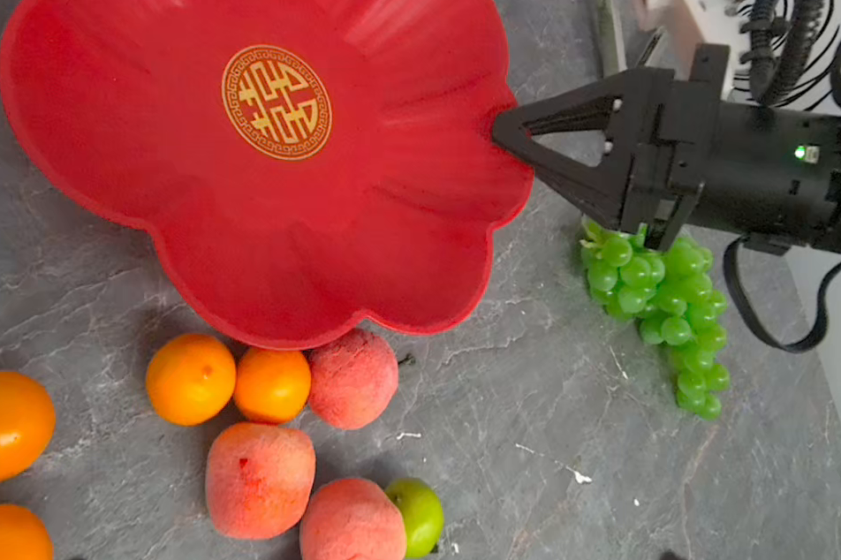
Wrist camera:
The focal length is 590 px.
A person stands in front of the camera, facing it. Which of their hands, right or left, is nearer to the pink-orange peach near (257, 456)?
Right
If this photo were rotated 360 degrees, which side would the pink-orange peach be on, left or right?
Left
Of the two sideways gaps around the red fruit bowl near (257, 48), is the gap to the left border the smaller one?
Yes
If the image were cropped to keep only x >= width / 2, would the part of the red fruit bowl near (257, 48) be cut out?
Yes
